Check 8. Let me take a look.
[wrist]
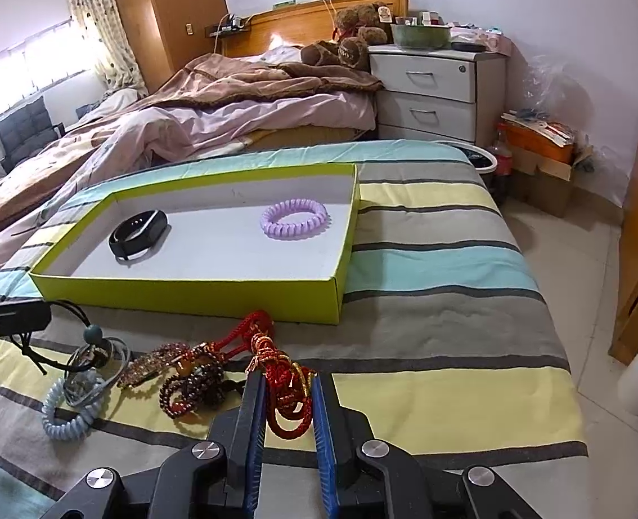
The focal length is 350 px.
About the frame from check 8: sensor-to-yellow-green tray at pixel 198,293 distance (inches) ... 7.8
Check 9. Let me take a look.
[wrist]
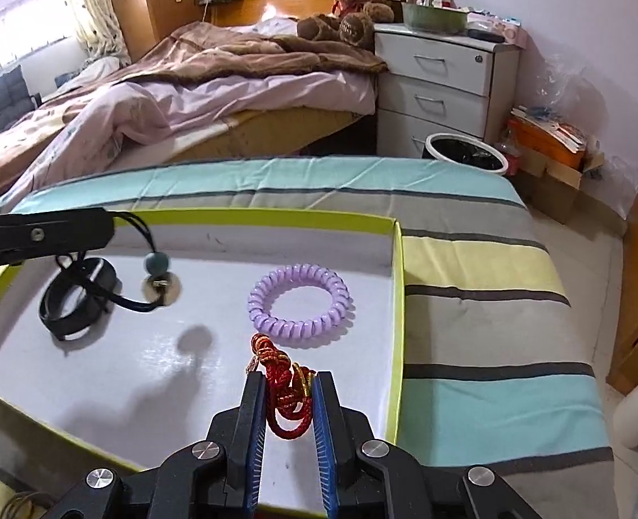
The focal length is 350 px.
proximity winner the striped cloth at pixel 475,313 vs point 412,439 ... point 412,439
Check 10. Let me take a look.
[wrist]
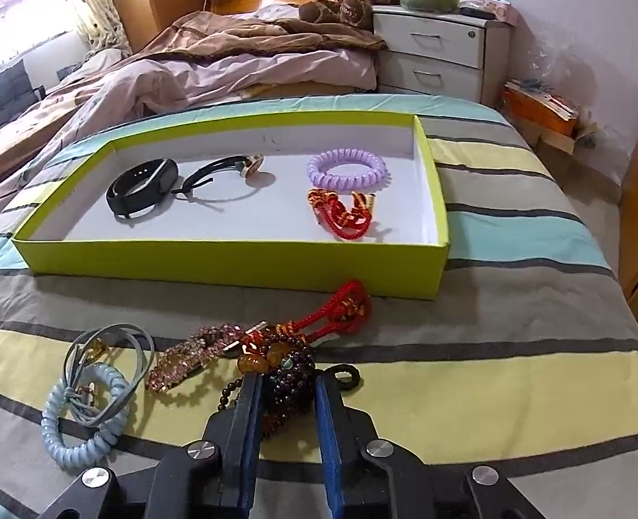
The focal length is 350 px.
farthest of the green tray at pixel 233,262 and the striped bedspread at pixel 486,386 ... green tray
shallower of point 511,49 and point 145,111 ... point 145,111
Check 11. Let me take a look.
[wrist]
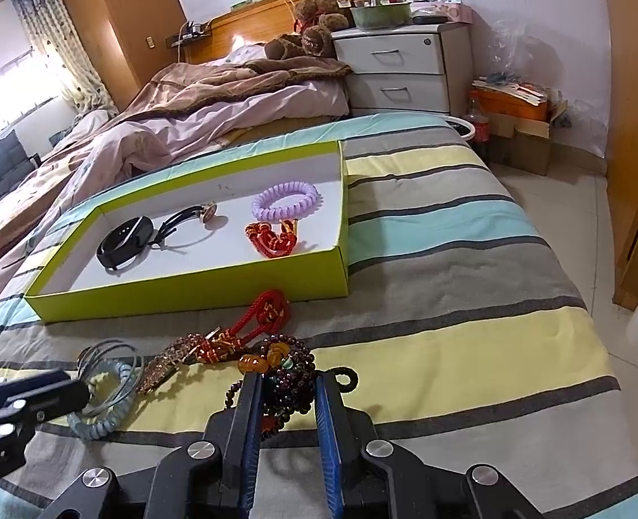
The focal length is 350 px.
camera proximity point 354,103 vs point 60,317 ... point 60,317
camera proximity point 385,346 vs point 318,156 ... point 385,346
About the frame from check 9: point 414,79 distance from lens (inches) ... 38.5
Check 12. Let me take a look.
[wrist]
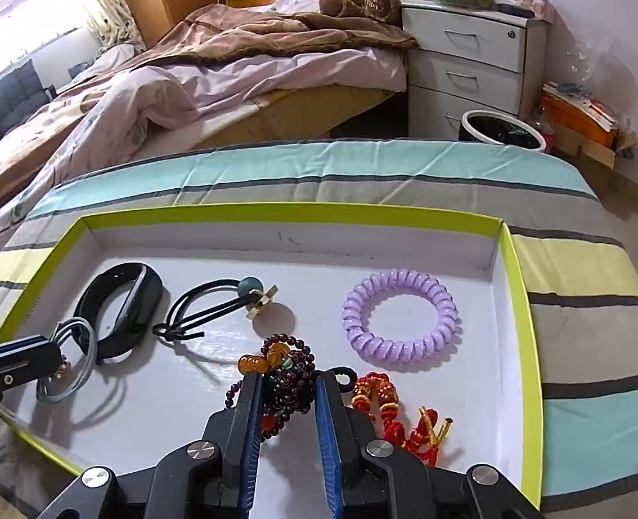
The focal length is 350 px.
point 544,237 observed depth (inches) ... 7.4
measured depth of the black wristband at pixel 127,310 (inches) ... 6.3
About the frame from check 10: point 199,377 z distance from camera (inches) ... 5.4
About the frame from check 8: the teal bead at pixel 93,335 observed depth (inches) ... 7.2
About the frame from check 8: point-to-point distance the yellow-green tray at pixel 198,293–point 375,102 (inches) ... 48.0
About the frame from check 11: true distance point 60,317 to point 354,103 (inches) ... 48.8
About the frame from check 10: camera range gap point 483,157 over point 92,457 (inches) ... 5.8
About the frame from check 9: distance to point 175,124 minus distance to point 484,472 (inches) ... 26.5
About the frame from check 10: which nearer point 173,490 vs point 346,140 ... point 173,490
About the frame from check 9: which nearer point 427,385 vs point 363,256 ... point 427,385
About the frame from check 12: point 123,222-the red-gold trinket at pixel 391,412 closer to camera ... red-gold trinket at pixel 391,412
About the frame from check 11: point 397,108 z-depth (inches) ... 45.2
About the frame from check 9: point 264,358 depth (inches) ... 5.1
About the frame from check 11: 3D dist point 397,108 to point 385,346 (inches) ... 46.4
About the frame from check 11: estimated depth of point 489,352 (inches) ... 5.7
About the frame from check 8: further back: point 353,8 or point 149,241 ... point 353,8
